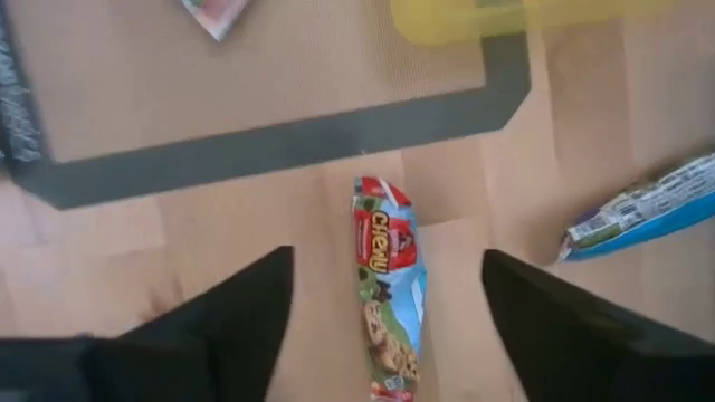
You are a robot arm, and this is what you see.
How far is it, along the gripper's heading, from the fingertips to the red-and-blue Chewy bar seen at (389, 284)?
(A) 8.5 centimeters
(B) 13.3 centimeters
(A) 8.5 centimeters

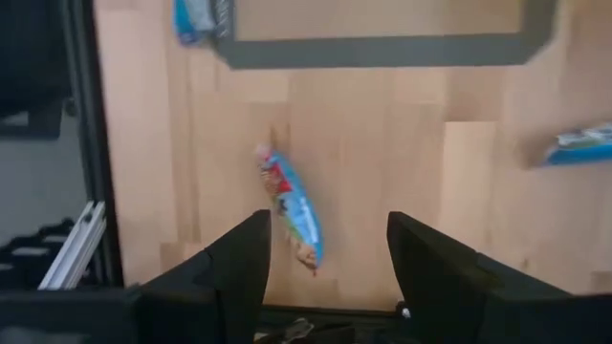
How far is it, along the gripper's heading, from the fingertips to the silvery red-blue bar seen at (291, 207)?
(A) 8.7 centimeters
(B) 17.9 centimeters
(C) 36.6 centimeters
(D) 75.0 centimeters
(B) 17.9 centimeters

